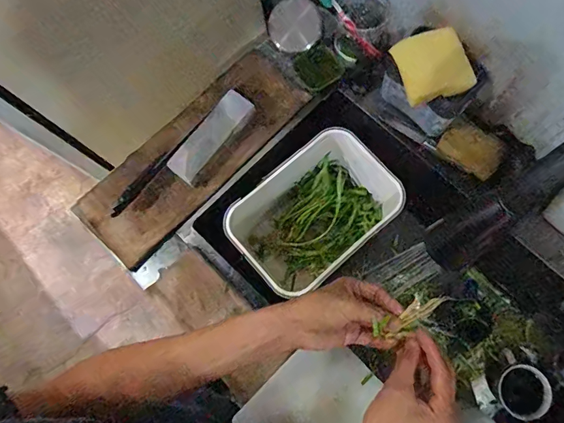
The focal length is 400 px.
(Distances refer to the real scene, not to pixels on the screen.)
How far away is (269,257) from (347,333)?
0.37m

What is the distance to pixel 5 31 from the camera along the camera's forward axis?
638mm

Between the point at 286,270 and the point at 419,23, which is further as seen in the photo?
the point at 286,270

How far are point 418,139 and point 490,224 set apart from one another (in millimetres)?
192

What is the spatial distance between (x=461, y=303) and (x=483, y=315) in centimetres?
4.4

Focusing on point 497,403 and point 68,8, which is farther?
point 497,403

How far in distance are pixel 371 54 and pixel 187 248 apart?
0.44 metres

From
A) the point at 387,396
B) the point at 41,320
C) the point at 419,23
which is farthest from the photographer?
the point at 41,320

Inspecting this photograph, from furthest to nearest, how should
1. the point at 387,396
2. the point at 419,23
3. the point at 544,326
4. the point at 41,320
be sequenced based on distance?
the point at 41,320, the point at 544,326, the point at 419,23, the point at 387,396

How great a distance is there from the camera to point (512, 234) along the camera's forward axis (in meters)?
0.65

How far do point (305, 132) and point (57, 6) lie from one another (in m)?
0.43

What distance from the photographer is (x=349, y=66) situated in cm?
68.1

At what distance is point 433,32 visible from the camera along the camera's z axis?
1.871 feet

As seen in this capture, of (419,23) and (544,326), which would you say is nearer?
(419,23)

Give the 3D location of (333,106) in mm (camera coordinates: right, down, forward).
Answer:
(91, -182, 693)

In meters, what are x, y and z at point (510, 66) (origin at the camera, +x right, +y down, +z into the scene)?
(0.327, -0.208, 0.552)

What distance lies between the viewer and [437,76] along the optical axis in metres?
0.57

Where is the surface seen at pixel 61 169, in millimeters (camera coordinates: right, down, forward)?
(-965, -186, 1857)

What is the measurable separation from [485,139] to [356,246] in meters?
0.26

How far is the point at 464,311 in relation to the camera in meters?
0.77

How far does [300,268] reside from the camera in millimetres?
828

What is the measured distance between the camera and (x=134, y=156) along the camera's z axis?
0.70 metres

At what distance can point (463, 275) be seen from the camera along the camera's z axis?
2.407 feet
